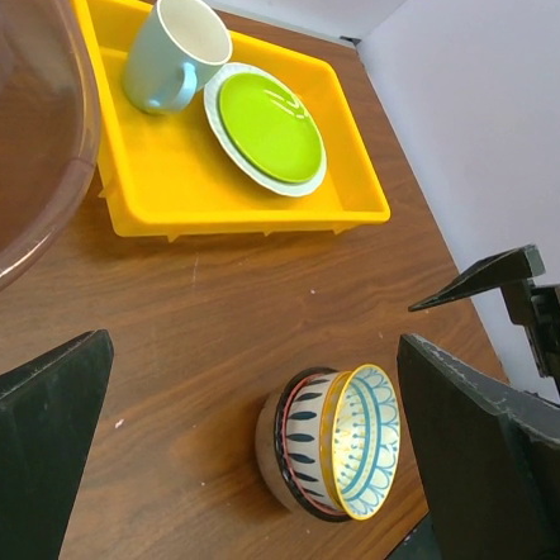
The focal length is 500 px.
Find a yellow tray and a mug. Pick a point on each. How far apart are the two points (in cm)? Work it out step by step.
Yellow tray: at (171, 183), depth ≈ 50.7 cm
Mug: at (183, 46), depth ≈ 47.8 cm
Gap in the image plane ≈ 13.0 cm
Depth gap = 50.7 - 47.8 = 2.9 cm
Straight-line distance = √(gap in the image plane² + depth gap²) = √(13.0² + 2.9²) = 13.3 cm
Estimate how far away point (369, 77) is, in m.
0.984
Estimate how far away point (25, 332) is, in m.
0.366
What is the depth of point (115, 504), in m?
0.360
